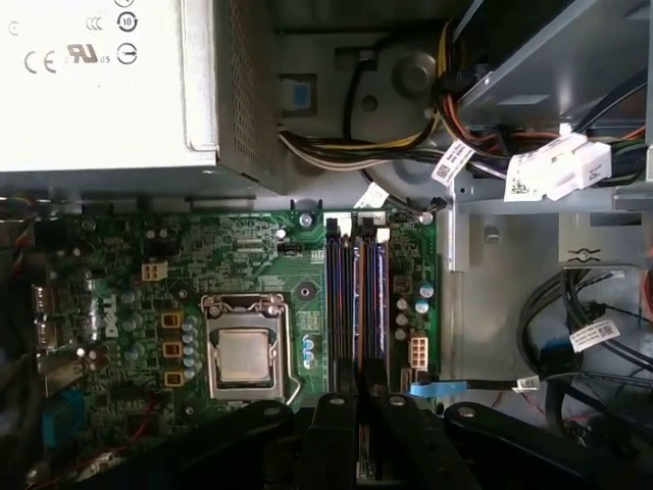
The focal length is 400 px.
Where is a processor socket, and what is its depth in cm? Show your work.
Position in the image: (248, 334)
Opposite edges: (207, 352), (289, 345)
Apparent span = √((289 − 207)² + (352 − 345)²) = 82 px
Actual span ≈ 5.0 cm
Depth = focal length × actual span / apparent span = 400 × 5.0 / 82 = 24.4 cm
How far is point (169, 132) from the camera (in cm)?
10.0
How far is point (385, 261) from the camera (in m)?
0.225
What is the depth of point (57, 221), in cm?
23.7
